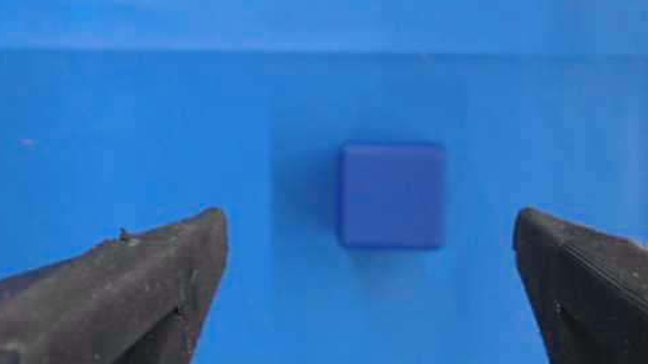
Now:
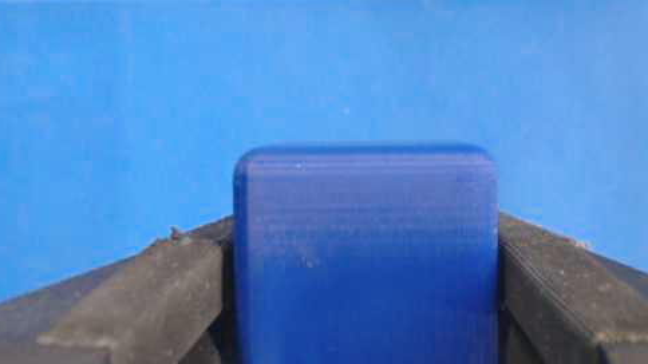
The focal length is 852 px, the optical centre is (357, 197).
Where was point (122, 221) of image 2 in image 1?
hidden
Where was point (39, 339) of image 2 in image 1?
on the gripper
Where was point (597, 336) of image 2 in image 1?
on the gripper
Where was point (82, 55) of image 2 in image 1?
[136, 96]
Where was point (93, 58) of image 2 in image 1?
[146, 99]
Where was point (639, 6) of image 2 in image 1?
[613, 66]
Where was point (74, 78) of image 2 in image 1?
[129, 115]
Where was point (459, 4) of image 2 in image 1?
[460, 61]
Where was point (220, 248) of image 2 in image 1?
on the gripper
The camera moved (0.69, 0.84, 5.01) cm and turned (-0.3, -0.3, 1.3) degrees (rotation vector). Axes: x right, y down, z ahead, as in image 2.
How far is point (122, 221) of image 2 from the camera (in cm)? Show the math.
In image 1: hidden, so can't triangulate
Depth ≈ 29.9 cm
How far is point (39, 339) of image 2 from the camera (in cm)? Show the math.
In image 1: it moves with the camera, so can't triangulate
Depth ≈ 9.5 cm
